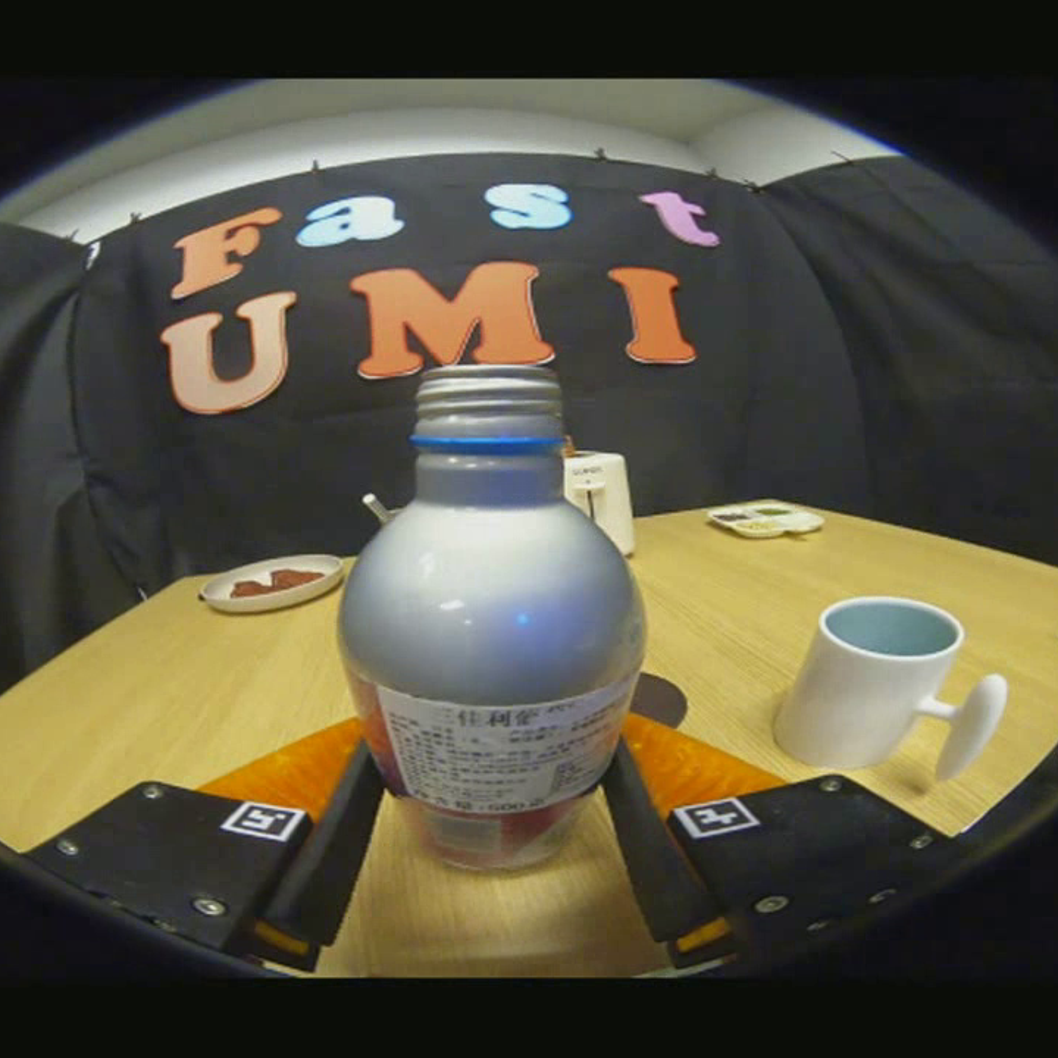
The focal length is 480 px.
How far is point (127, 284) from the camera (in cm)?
61.4
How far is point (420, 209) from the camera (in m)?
0.60
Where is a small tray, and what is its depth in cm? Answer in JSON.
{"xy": [789, 516], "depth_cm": 54.7}
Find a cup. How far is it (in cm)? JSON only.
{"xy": [873, 637], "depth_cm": 15.3}
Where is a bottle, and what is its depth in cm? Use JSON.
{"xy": [488, 622], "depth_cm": 7.6}
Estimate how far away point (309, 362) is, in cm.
68.0
